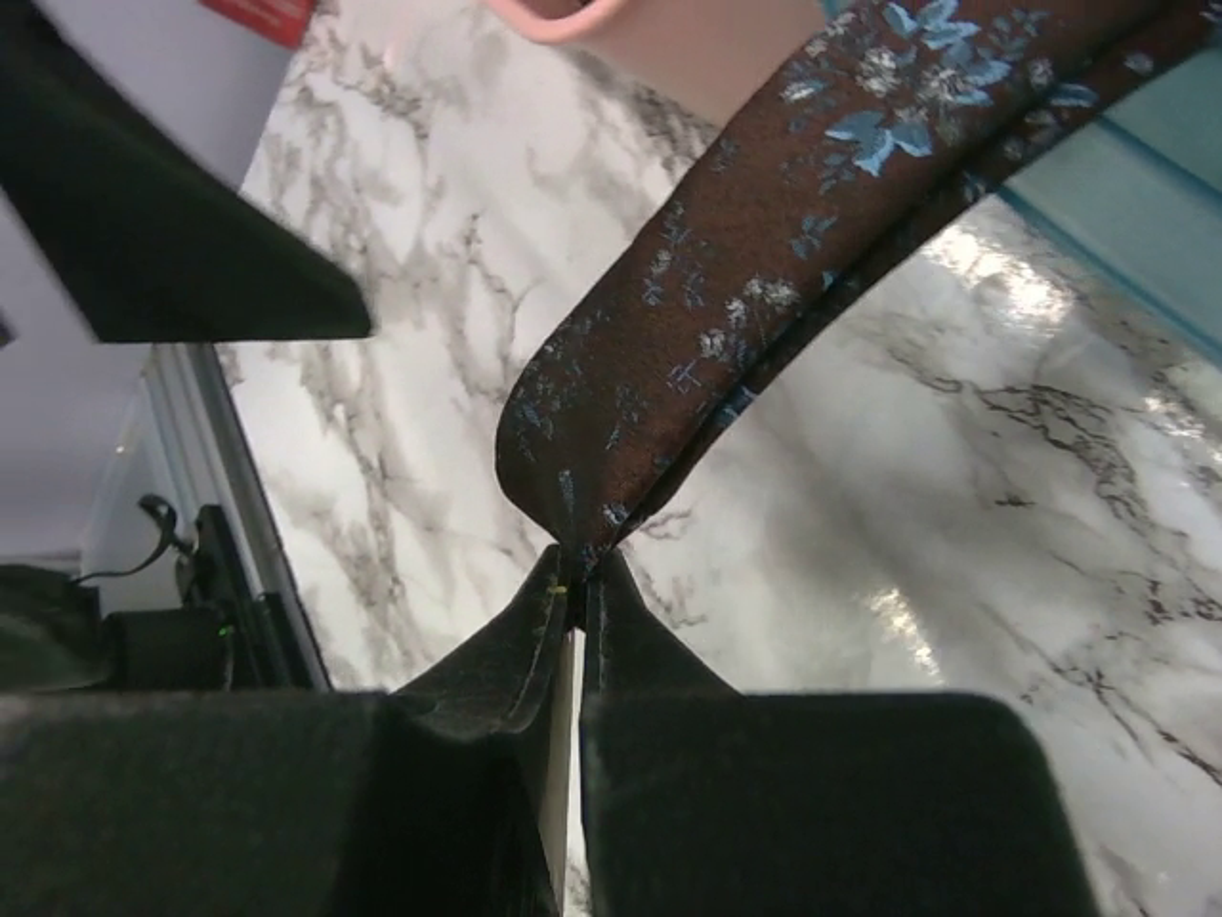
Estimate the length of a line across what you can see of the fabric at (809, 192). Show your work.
Physical span ≈ 3.0 cm
Endpoints: (741, 112), (881, 276)
Span in pixels = √((881 − 741)² + (276 − 112)²) = 216 px
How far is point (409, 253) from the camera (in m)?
0.351
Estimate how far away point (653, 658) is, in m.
0.089
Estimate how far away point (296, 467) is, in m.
0.413
